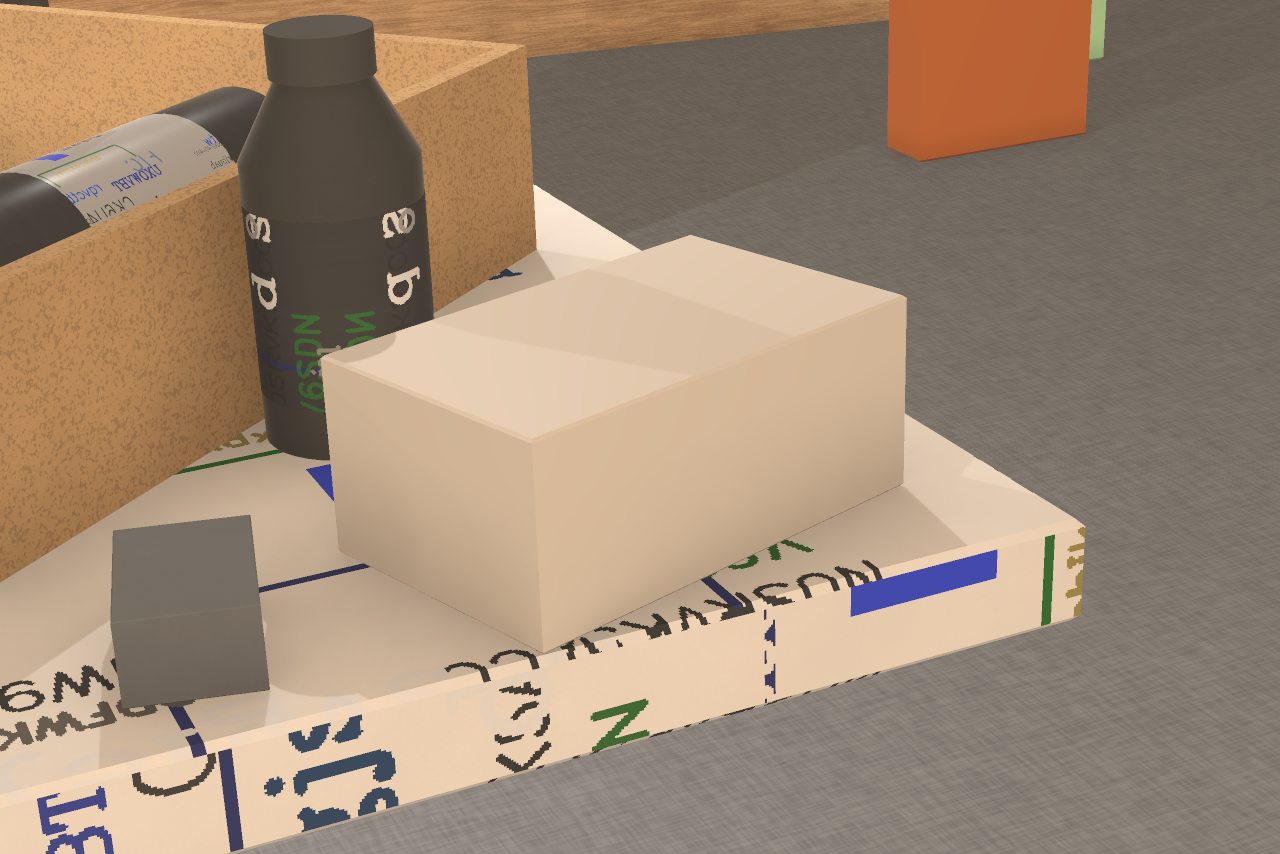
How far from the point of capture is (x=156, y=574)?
19.53 inches

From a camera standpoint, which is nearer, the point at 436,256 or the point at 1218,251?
the point at 436,256

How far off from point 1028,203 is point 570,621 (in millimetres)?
2584

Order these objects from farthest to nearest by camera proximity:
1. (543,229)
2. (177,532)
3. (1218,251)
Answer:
(1218,251), (543,229), (177,532)

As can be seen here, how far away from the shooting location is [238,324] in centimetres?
62.1

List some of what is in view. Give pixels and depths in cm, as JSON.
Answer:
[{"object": "bottle", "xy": [327, 218], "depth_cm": 58.1}, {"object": "box", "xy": [614, 433], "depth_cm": 49.7}]

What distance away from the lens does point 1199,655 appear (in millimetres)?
1809

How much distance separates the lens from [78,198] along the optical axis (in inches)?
26.05

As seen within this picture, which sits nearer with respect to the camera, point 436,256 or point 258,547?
point 258,547

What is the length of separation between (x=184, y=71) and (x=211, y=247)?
229mm

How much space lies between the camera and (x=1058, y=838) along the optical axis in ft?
5.142

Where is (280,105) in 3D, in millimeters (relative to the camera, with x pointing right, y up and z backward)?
(-97, 87, -582)

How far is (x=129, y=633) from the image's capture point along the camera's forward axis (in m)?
0.477

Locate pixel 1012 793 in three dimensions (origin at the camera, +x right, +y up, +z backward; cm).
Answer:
(28.1, -27.7, -162.4)

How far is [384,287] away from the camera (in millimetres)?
594

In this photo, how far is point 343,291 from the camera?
1.934 ft

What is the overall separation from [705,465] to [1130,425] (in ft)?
5.952

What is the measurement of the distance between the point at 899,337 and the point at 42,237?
0.261 metres
